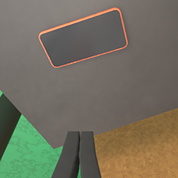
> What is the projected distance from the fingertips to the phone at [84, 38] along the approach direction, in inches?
8.7 in.
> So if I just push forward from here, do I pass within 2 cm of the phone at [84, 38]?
Yes.
